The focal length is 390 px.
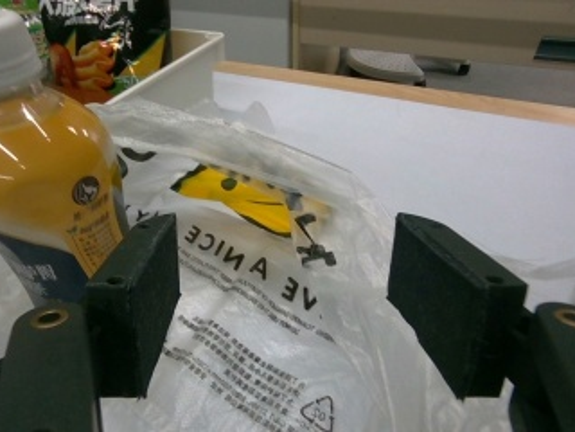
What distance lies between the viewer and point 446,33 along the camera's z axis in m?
1.325

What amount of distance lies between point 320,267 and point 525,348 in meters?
0.126

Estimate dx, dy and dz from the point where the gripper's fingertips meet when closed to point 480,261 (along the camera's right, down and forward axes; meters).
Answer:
(0.040, 0.001, -0.031)

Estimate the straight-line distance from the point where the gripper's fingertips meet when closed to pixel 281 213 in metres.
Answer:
0.150

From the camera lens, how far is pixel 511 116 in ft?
1.342

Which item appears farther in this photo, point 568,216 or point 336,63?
point 336,63

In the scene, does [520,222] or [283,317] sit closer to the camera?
[283,317]

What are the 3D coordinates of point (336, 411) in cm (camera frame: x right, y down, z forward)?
(2.3, 9.1, 18.4)

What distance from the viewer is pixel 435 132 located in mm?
386

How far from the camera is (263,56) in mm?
1583

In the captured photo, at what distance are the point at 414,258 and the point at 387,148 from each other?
28.3 cm

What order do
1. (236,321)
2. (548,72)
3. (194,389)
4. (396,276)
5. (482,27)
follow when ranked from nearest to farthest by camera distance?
(396,276) → (194,389) → (236,321) → (482,27) → (548,72)

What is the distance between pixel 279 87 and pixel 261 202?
25.7 centimetres

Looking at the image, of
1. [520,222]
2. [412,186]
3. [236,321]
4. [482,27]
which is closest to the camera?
[236,321]

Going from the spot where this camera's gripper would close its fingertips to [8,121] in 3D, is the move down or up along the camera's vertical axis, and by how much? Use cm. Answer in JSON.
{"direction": "up", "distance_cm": 4.0}

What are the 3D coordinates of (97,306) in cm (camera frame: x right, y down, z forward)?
(-3.3, 1.6, 6.5)

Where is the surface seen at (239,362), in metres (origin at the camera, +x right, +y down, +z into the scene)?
(-0.025, 0.076, 0.202)

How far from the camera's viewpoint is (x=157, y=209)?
285 millimetres

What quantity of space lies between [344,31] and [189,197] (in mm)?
1380

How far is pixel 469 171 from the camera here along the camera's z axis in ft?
1.105

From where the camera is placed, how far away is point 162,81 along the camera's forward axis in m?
0.313

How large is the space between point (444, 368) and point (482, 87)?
210.7 centimetres

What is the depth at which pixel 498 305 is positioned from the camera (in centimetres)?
7.3

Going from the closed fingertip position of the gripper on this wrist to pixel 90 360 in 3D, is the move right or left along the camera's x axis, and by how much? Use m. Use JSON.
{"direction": "left", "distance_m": 0.027}

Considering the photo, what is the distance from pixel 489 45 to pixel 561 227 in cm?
123.4

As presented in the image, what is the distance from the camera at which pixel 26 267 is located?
14.3 cm
